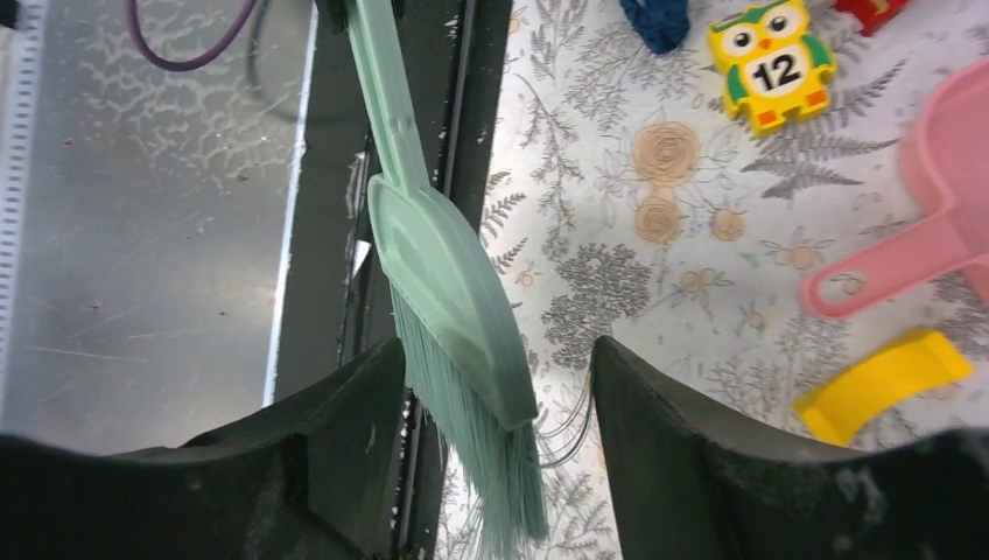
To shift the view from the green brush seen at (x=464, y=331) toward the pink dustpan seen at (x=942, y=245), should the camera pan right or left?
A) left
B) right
B
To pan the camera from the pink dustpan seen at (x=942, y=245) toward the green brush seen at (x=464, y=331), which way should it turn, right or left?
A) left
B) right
A
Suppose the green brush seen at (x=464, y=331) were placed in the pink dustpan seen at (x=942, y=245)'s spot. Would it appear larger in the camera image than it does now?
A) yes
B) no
B
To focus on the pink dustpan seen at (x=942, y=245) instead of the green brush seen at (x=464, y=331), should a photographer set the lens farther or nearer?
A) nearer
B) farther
B
